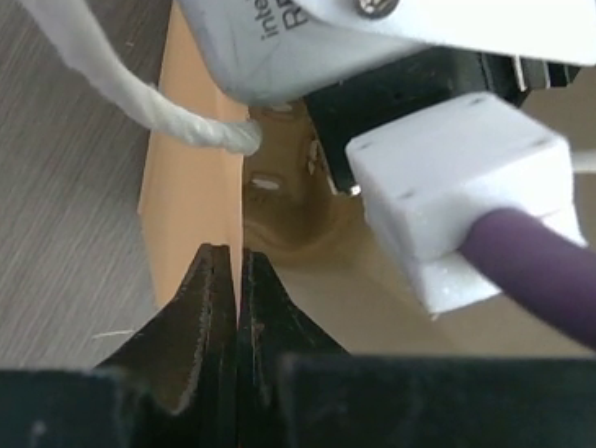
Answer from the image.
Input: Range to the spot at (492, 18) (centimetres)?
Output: Close to 7.8 centimetres.
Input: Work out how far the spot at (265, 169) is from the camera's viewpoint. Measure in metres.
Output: The depth is 0.360 metres.
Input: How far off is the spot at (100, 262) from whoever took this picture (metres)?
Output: Its depth is about 0.366 metres.
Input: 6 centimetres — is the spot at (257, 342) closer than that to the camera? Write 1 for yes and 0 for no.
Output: 0
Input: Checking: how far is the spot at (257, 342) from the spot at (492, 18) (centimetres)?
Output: ~5.2 centimetres
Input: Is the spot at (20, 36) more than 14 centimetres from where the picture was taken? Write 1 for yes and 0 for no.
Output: 1
